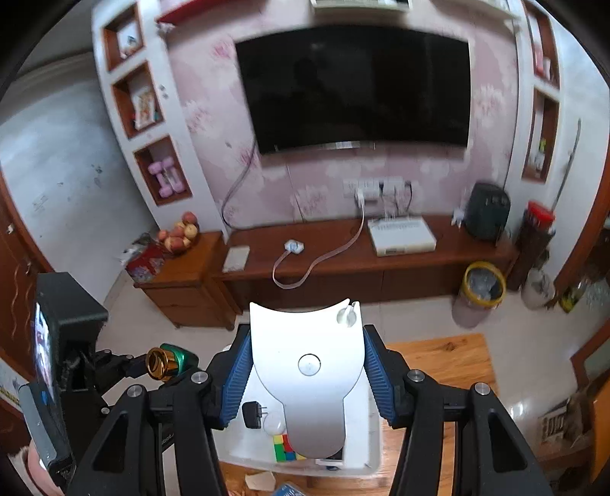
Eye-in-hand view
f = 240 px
Check whether the spot at pixel (291, 103) lies at a greater depth than the spot at pixel (389, 179).

No.

How far does the camera sit from the spot at pixel (499, 179) in inches?

Approximately 39 inches.

depth from camera for the spot at pixel (125, 141)
Use inches.

Approximately 32 inches.

If you measured straight from the spot at pixel (125, 141) to the spot at pixel (413, 187) with a ruler, what would you get in inches?

Approximately 62 inches.

I need to know which is nearer the camera, the spot at pixel (131, 266) or the spot at pixel (413, 187).

The spot at pixel (131, 266).

Check whether the distance from the camera to the spot at pixel (307, 156) is below 19 inches.

No.

